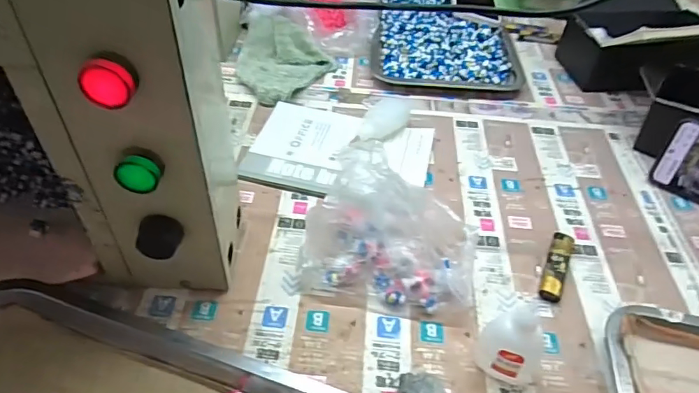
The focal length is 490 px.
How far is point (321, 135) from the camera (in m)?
0.56
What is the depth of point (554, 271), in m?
0.46
